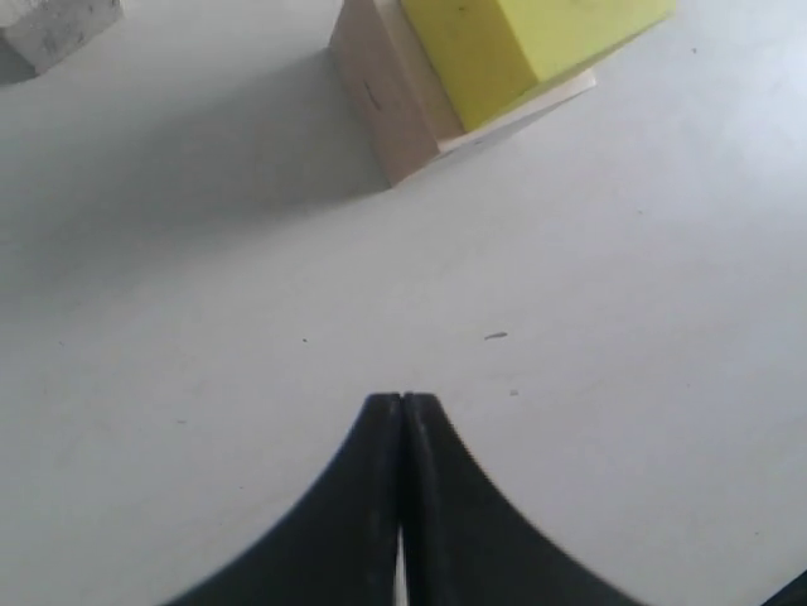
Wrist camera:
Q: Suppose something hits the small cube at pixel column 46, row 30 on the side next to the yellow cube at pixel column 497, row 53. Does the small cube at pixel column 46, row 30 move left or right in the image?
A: Left.
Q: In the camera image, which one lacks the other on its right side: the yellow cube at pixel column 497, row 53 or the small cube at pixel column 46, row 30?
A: The yellow cube.
